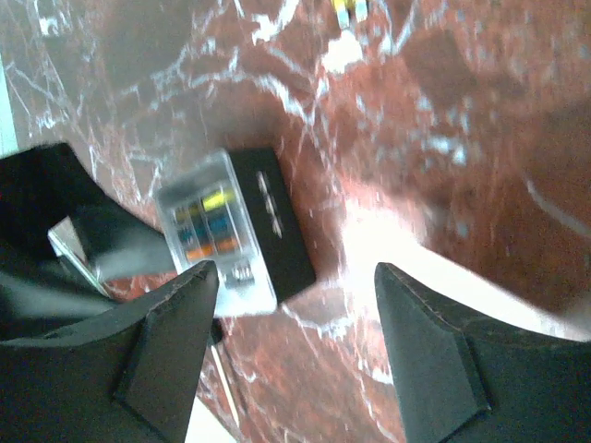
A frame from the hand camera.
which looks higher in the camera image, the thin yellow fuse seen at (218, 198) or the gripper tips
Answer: The thin yellow fuse seen at (218, 198) is higher in the camera image.
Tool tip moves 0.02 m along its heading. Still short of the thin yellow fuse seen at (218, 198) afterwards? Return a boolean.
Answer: true
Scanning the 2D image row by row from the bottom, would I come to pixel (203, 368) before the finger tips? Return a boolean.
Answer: True.
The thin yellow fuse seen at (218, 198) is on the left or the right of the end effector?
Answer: From what I can see, left.
